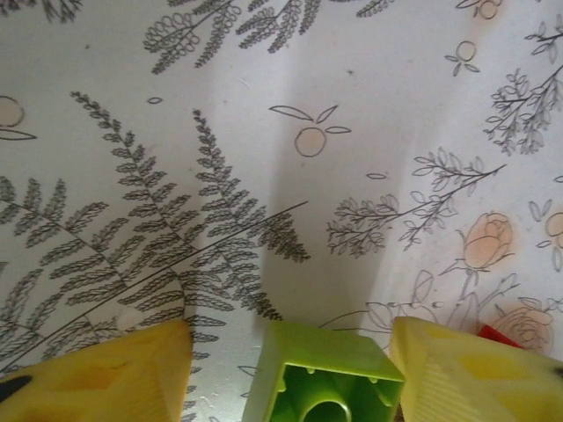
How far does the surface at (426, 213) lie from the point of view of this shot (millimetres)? 102
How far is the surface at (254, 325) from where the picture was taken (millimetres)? 98
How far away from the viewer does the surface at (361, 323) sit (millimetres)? 104
